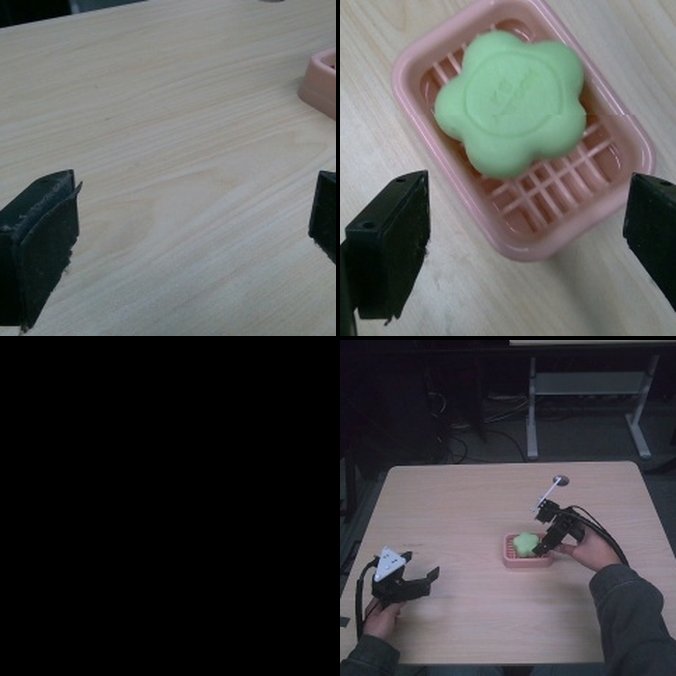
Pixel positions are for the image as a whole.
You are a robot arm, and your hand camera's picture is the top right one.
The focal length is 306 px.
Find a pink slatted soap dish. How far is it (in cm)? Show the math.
Position in the image: (620, 126)
Opposite edges: (451, 19), (593, 225)
Size in pixels = √((593 - 451)² + (225 - 19)²) = 250 px
True size ≈ 11.8 cm
Distance = focal length · true size / size in pixels = 306 · 11.8 / 250 = 14.4 cm
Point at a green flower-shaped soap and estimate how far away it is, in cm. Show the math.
Position in the image: (511, 119)
Opposite edges: (474, 168), (558, 42)
Size in pixels = √((558 - 474)² + (168 - 42)²) = 151 px
True size ≈ 6.2 cm
Distance = focal length · true size / size in pixels = 306 · 6.2 / 151 = 12.6 cm
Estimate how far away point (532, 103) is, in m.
0.120
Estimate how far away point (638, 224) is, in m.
0.090
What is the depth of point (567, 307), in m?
0.162
